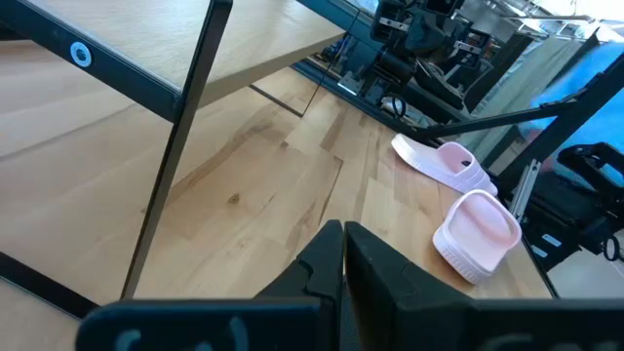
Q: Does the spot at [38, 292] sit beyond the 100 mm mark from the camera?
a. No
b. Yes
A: b
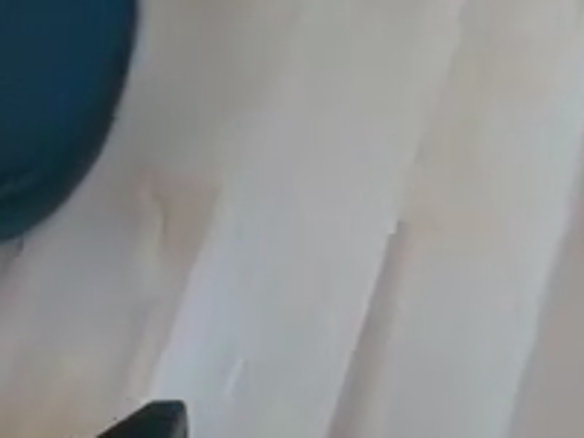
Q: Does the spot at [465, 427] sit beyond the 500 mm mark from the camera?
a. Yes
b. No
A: b
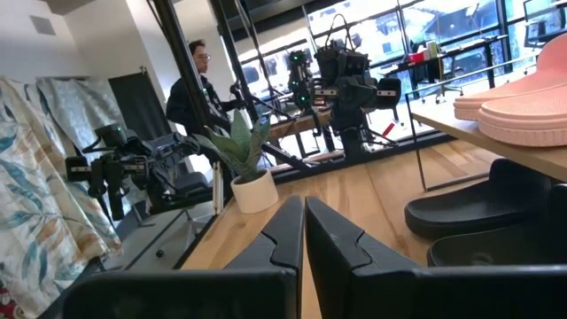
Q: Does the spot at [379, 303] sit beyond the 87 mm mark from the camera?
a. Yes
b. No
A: b
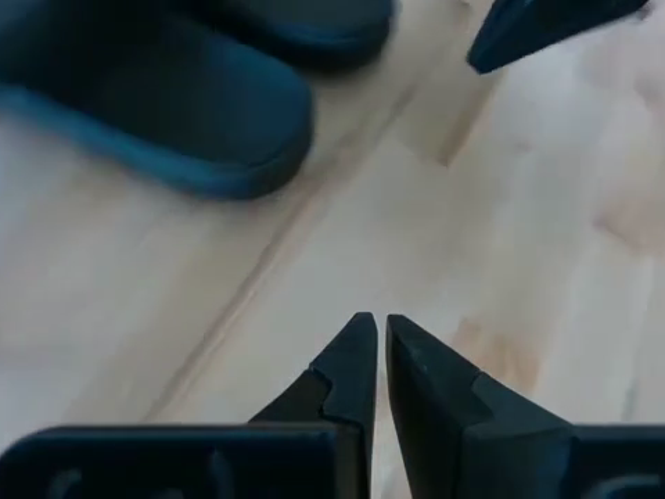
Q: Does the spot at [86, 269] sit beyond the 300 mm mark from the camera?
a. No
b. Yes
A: a
